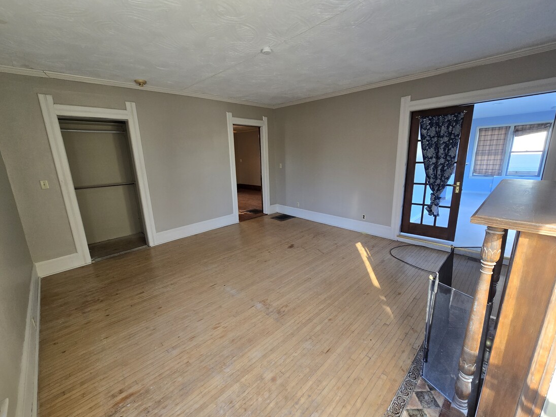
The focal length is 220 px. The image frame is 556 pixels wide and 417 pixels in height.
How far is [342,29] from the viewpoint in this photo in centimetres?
208

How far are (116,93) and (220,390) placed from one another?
4.10m

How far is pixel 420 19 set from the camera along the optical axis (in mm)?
1952

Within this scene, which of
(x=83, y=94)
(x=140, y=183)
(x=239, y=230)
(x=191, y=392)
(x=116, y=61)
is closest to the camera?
(x=191, y=392)

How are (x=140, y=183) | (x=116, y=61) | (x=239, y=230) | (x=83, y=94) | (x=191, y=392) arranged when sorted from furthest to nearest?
(x=239, y=230), (x=140, y=183), (x=83, y=94), (x=116, y=61), (x=191, y=392)

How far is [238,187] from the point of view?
993cm

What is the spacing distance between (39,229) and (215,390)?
3333 millimetres

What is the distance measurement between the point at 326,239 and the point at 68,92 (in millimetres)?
4480

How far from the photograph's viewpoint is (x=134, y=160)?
372cm

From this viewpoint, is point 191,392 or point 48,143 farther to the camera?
point 48,143

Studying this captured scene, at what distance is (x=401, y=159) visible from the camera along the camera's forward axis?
3771mm

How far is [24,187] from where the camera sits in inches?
114

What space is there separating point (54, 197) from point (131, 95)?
1868 millimetres

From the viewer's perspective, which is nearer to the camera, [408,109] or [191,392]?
[191,392]

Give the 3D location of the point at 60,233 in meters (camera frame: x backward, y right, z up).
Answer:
(-3.21, -3.12, -0.37)

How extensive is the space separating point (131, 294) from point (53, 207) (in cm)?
177

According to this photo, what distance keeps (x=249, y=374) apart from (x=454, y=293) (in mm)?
1551

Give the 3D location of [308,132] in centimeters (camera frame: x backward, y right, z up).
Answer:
(-501, 68, 169)

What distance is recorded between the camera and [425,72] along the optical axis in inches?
130

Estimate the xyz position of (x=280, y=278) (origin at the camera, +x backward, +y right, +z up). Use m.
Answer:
(-2.93, 0.02, -0.92)

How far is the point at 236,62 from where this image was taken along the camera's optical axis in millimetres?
2764

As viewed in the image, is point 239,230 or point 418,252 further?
point 239,230

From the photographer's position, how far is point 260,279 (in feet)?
9.55
